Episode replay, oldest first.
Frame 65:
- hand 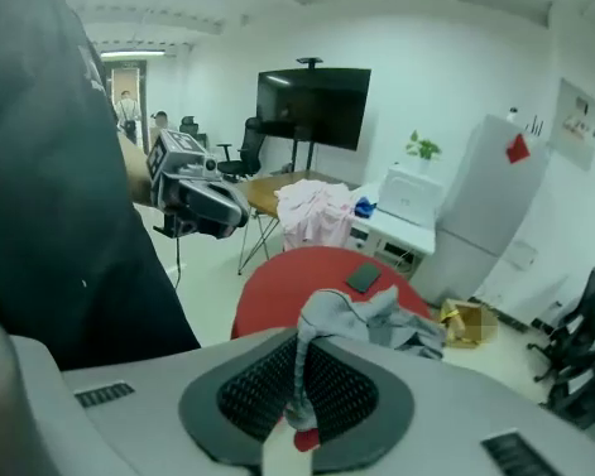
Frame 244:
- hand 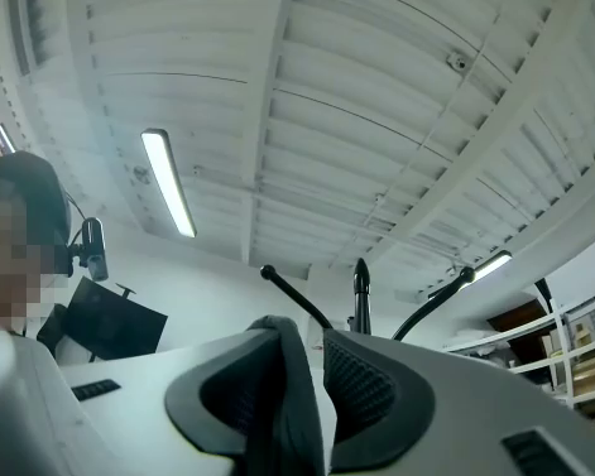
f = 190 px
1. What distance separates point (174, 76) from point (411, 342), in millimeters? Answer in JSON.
{"answer_mm": 4101}
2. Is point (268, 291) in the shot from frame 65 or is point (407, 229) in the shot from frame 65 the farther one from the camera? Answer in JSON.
{"answer": "point (407, 229) in the shot from frame 65"}
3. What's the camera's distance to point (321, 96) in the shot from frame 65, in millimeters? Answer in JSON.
{"answer_mm": 1459}
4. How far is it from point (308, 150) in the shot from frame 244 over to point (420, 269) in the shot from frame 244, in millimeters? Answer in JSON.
{"answer_mm": 2234}
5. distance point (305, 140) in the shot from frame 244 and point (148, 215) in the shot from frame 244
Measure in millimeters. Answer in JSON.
{"answer_mm": 2603}
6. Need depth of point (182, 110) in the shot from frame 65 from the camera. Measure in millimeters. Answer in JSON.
{"answer_mm": 3520}
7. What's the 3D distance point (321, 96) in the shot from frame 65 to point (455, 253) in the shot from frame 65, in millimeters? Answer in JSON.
{"answer_mm": 1717}
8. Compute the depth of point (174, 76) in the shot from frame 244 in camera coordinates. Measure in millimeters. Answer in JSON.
{"answer_mm": 1001}
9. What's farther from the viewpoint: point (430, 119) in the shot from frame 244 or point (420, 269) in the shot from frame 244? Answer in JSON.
{"answer": "point (420, 269) in the shot from frame 244"}
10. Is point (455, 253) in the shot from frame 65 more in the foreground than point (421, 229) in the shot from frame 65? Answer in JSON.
{"answer": false}
